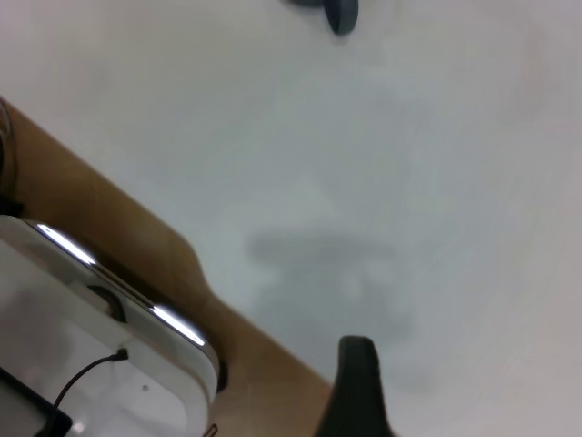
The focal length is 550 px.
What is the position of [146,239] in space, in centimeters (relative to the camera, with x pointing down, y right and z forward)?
(1.7, -14.4, 57.4)

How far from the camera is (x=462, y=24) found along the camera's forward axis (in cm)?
60.5

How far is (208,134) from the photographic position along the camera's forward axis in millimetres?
584

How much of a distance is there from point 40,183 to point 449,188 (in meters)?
0.43

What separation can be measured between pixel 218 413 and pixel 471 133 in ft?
1.31

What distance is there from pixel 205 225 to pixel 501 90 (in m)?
0.35

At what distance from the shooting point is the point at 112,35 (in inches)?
22.78

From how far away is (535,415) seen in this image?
0.60 meters

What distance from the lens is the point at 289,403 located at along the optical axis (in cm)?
57.7

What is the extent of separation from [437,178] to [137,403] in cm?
37.7

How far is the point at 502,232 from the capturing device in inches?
23.77

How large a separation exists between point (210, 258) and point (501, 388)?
0.34 meters

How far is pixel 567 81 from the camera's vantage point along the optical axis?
613mm

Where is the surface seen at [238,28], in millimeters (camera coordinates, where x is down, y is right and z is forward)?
(-206, -50, 589)

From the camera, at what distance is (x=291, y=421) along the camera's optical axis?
57.6 centimetres

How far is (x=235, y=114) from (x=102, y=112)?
0.14m

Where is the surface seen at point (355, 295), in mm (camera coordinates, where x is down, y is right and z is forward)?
(77, 74, 591)

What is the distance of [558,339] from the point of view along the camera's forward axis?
60.5cm
